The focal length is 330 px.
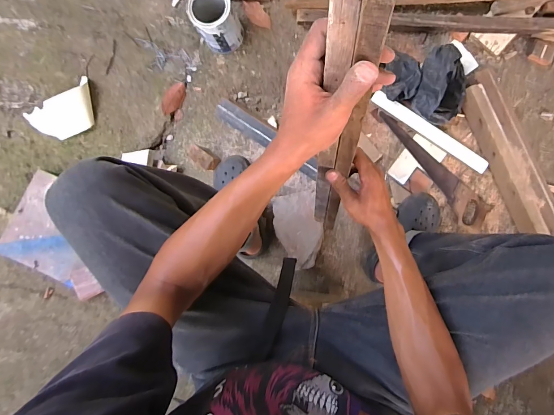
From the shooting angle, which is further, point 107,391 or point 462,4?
point 462,4

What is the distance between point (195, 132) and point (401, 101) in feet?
1.890

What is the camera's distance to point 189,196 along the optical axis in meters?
0.561

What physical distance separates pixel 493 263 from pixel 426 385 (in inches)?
7.68

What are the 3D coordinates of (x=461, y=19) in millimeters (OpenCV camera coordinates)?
(499, -511, 839)

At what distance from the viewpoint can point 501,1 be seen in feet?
2.665

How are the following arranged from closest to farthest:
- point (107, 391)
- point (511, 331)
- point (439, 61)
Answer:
1. point (107, 391)
2. point (511, 331)
3. point (439, 61)

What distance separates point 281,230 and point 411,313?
1.509 ft

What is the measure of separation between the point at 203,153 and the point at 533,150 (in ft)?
2.934

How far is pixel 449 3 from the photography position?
862 mm

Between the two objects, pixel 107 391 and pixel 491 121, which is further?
pixel 491 121

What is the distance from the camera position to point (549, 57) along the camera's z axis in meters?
0.840

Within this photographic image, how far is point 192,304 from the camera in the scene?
457 mm

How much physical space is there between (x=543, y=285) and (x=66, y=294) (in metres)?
1.086

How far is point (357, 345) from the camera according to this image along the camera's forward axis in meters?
0.479

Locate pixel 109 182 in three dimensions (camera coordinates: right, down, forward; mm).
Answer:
(-213, -33, 440)

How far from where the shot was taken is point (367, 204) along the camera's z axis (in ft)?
1.507

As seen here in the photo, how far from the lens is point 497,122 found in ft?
2.616

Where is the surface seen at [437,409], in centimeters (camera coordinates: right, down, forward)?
(19.5, 24.5, 37.8)

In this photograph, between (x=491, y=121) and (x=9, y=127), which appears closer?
(x=491, y=121)

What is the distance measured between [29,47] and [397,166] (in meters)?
1.109

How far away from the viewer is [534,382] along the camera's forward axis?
86.1 centimetres

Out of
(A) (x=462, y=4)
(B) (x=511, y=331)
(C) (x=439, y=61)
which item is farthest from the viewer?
(A) (x=462, y=4)
